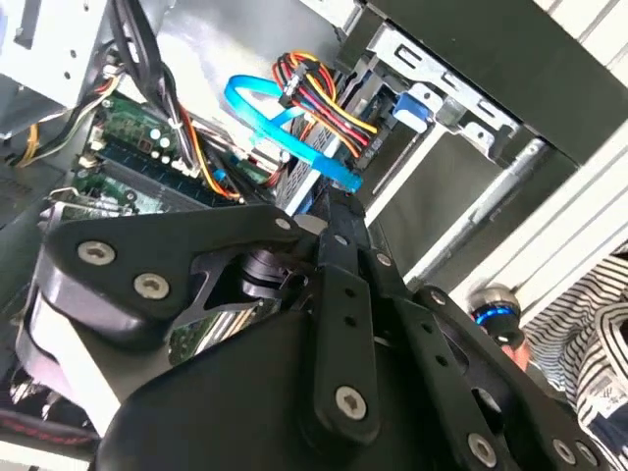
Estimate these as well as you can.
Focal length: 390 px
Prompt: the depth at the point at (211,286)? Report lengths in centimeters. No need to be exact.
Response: Around 10 centimeters

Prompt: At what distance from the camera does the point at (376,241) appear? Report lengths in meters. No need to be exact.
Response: Around 0.33 meters

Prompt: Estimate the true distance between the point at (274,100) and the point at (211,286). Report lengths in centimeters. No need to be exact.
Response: Around 27 centimeters

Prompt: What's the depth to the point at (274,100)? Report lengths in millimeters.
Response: Around 332 millimeters

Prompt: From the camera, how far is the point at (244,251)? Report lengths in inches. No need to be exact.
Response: Around 4 inches

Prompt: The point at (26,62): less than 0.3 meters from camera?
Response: Yes

